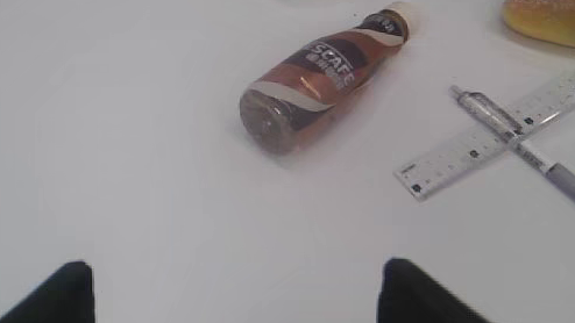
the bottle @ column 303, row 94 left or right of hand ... right
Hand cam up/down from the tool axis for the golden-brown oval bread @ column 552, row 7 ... up
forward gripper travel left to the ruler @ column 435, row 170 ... 28 cm
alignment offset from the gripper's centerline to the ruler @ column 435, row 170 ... right by 15 cm, down by 9 cm
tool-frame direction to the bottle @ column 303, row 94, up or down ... down
